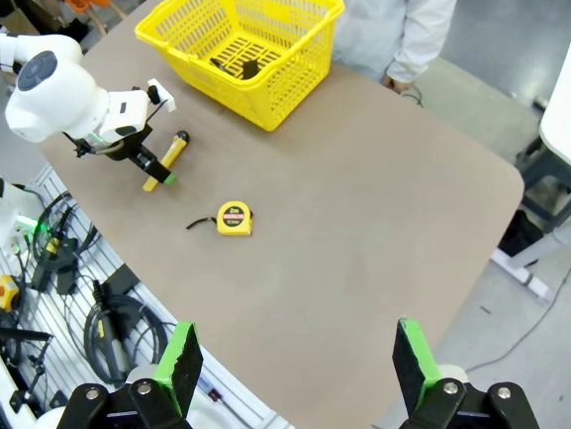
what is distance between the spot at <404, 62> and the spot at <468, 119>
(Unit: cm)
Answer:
107.6 cm
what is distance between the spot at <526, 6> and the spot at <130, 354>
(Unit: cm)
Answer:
307.6 cm
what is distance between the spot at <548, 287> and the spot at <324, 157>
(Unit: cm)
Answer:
135.0 cm
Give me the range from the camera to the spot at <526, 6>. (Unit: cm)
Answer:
190.6 cm
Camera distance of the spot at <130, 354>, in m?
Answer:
0.719 m
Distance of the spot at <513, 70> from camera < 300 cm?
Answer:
yes
